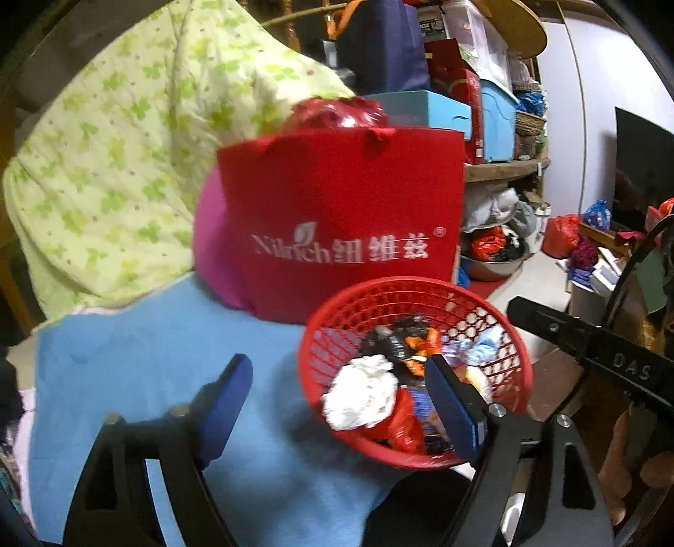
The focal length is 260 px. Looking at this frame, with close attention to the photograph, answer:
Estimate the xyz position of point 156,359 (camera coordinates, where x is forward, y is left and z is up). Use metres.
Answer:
(0.413, 0.362, -0.145)

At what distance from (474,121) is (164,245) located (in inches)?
43.67

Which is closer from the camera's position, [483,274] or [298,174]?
[298,174]

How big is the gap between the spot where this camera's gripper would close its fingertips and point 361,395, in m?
0.08

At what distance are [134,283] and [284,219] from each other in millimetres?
741

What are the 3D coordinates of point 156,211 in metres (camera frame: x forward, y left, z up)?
(0.782, 0.691, 0.291)

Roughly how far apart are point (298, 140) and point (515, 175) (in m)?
1.05

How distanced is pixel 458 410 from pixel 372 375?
0.13 m

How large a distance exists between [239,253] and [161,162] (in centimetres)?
75.3

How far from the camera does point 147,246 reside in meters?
0.76

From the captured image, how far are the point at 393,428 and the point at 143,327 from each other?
62.2cm

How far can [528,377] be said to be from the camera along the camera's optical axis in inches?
7.34

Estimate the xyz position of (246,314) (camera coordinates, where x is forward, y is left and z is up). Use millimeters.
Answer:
(516, 187, -57)

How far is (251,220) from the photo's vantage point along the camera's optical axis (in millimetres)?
346

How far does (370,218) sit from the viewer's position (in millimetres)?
297

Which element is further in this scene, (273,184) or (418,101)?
(418,101)

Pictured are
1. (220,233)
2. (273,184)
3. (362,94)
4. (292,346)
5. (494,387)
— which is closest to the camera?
(494,387)

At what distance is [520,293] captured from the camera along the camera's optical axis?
1.08 m

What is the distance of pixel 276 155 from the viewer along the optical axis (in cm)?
26.0

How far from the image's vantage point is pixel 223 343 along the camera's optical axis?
445 mm

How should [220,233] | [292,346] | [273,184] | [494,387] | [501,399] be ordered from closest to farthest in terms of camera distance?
[501,399] < [494,387] < [273,184] < [292,346] < [220,233]

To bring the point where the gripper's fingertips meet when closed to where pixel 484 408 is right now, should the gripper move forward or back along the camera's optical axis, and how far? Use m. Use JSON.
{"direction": "back", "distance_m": 0.059}

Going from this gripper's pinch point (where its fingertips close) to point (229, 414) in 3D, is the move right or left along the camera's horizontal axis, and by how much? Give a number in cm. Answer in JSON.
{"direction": "left", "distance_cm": 4.2}

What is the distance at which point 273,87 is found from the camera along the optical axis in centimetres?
49.1

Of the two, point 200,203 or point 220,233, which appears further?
point 200,203

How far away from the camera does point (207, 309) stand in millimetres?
549

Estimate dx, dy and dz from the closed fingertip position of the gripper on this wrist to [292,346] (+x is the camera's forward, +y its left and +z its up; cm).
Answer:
(29.8, 7.5, -6.5)
